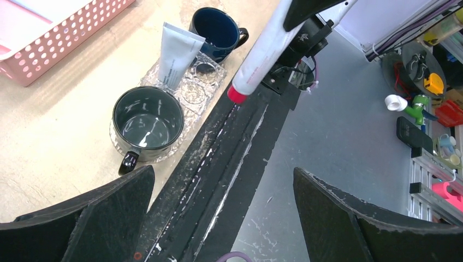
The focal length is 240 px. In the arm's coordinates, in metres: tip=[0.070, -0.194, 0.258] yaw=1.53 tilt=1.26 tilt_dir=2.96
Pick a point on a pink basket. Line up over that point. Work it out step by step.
Pink basket: at (26, 62)
Where the gripper would land: (165, 205)
Gap right in the image: about -0.204 m
Gap up in the image: about 0.166 m
Image right, in the arm's axes = (cos(yaw), sin(yaw)) = (cos(1.53), sin(1.53)) = (0.041, 0.999)
Image up, in the arm's axes = (-sin(yaw), cos(yaw)) = (-0.999, 0.041)
Move = gap right * image right + gap up * image up = -0.204 * (0.041, 0.999) + 0.166 * (-0.999, 0.041) = (-0.174, -0.197) m
Target = tip + move = (0.070, -0.194) + (-0.174, -0.197) = (-0.104, -0.391) m
Distance to move = sqrt((-0.174)^2 + (-0.197)^2) = 0.263 m
Lined up before moving (within 0.02 m)? 0.263 >= 0.02, so no
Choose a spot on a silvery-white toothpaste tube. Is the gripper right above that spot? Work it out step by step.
Silvery-white toothpaste tube: at (182, 43)
Where the gripper would land: (165, 205)
Gap right in the image: about -0.022 m, ignoring height (the point only appears right of the landing spot because of the viewpoint)
Gap up in the image: about 0.172 m
Image right, in the arm's axes = (cos(yaw), sin(yaw)) = (cos(1.53), sin(1.53)) = (0.041, 0.999)
Image up, in the arm's axes = (-sin(yaw), cos(yaw)) = (-0.999, 0.041)
Move = gap right * image right + gap up * image up = -0.022 * (0.041, 0.999) + 0.172 * (-0.999, 0.041) = (-0.173, -0.015) m
Target = tip + move = (0.070, -0.194) + (-0.173, -0.015) = (-0.103, -0.209) m
Distance to move = sqrt((-0.173)^2 + (-0.015)^2) = 0.174 m
Lined up (within 0.02 m)? 0.174 >= 0.02, so no
